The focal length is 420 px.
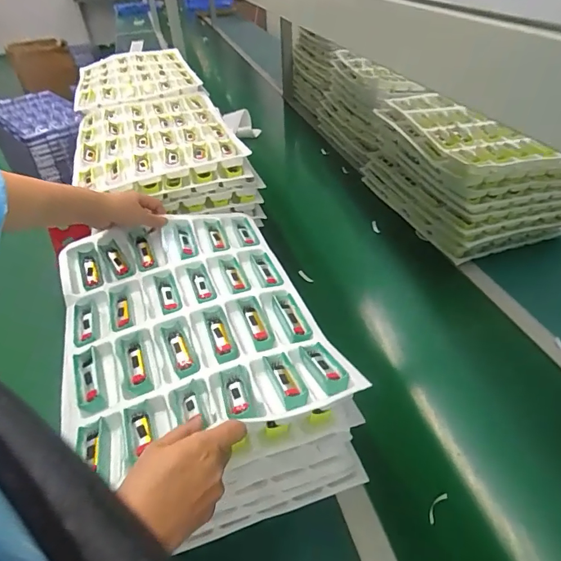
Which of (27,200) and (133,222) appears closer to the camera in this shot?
(27,200)

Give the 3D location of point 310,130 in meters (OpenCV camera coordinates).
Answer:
(0.120, -0.591, 1.662)

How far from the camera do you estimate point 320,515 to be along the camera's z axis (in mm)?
614

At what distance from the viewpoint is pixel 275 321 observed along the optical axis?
1.899 feet

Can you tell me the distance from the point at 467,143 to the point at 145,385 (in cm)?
80.4

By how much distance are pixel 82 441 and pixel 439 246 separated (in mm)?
793

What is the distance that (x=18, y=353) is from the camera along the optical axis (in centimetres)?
87.8

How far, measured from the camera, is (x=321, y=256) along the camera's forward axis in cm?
140.2

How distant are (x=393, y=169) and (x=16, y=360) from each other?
3.237 ft

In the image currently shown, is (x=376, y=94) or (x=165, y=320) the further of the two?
(x=376, y=94)

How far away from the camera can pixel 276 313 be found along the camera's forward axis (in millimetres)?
573

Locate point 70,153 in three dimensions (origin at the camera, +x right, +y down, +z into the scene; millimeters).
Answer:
(-847, -512, 1722)

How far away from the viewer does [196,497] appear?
0.327m

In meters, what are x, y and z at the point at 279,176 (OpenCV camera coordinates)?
(-0.002, -0.444, 1.802)

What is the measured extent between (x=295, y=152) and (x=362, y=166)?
24.33 inches

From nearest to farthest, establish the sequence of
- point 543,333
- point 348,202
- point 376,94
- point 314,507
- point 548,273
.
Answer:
point 314,507, point 543,333, point 548,273, point 376,94, point 348,202

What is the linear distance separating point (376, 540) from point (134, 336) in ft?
1.326

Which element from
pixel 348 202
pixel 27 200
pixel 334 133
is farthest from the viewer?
pixel 334 133

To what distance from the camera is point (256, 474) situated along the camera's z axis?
494mm

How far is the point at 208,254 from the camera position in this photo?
671mm

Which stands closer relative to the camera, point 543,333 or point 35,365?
point 543,333

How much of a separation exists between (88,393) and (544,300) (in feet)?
3.266

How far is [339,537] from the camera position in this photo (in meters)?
0.597
